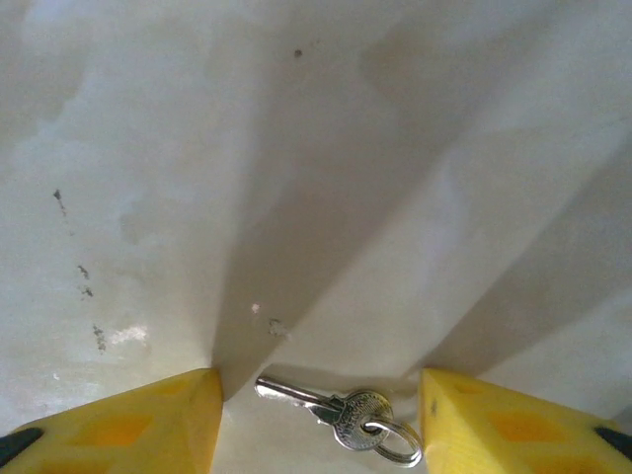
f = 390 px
Can you tell how far the table @ [395, 148] is from the camera (millimetres)? A rough figure will do. Return JSON.
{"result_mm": 71}
Which is closest to the camera between the spot at [586, 343] and the spot at [308, 113]? Return JSON.
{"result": "spot at [308, 113]"}
depth of the spot at [333, 95]
In millimetres, please. A rough figure will do. Return JSON.
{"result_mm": 67}
